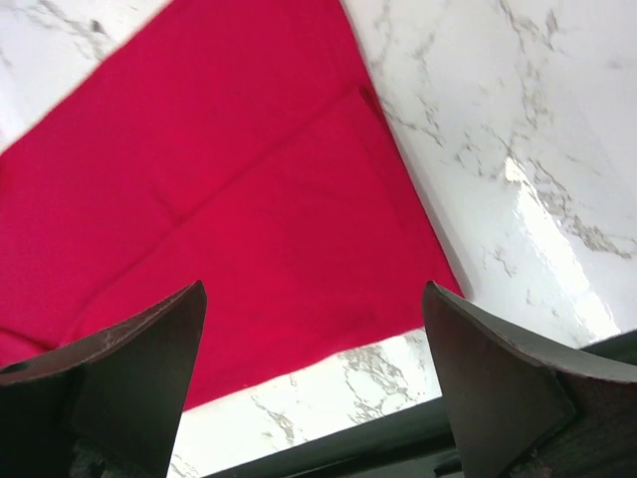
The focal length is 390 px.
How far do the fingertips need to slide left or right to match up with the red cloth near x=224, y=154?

Left by 66 mm

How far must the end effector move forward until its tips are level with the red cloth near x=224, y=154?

Around 158 mm

